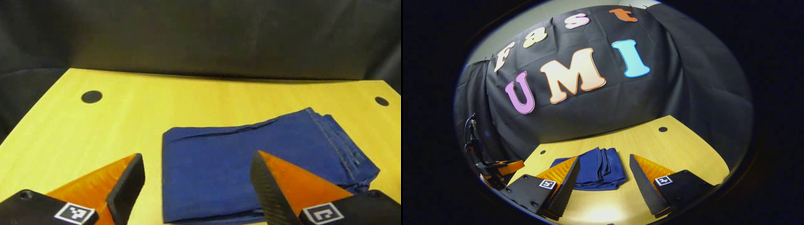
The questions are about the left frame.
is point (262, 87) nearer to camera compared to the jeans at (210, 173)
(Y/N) N
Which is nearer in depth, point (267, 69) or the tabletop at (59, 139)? The tabletop at (59, 139)
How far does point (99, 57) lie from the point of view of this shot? Approximately 524 millimetres
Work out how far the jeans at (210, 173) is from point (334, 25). Approximately 505 millimetres
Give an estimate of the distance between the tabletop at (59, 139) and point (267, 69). Approximately 530 millimetres
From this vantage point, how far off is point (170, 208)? Approximately 297 millimetres
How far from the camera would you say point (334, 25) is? Approximately 474 millimetres
